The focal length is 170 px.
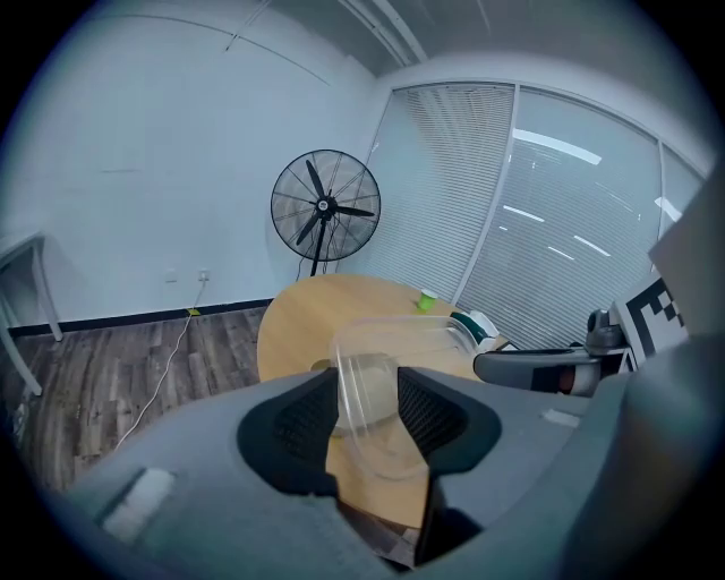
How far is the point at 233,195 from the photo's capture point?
3.075 feet

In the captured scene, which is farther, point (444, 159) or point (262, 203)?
point (262, 203)

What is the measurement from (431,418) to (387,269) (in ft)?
4.108

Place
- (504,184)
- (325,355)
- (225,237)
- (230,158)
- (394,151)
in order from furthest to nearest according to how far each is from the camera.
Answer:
1. (394,151)
2. (225,237)
3. (230,158)
4. (504,184)
5. (325,355)

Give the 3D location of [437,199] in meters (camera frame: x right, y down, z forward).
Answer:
(0.474, -0.573, 0.997)

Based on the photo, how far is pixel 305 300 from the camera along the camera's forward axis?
0.484m

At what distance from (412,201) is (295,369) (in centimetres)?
121.6

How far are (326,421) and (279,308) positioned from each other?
1.262 ft

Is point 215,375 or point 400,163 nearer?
point 215,375

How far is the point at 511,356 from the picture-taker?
0.107 metres

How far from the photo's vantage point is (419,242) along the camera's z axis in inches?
43.69

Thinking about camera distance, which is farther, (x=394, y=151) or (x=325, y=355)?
(x=394, y=151)

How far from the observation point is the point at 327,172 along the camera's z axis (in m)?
1.003

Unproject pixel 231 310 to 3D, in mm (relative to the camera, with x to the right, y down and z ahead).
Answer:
(-1189, 207, 1301)

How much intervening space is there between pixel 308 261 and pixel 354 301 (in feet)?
3.805

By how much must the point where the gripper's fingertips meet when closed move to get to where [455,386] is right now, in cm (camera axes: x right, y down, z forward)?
(3.0, -1.1, -4.8)

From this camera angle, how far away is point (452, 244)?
38.27 inches

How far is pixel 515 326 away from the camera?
30.17 inches

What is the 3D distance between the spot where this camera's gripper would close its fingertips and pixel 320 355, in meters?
0.239

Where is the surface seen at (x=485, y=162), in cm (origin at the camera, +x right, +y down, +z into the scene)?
(72.6, -75.7, 76.9)

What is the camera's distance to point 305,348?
31.8cm

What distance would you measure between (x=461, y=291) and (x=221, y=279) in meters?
1.736

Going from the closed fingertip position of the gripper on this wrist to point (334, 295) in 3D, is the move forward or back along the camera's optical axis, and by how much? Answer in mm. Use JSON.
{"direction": "forward", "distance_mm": 469}

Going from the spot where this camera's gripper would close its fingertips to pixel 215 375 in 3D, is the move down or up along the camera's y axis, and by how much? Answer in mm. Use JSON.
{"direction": "down", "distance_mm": 474}

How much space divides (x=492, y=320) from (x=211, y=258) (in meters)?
1.924

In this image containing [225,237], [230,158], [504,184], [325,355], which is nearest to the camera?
[325,355]

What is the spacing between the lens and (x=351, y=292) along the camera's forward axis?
64.5 centimetres
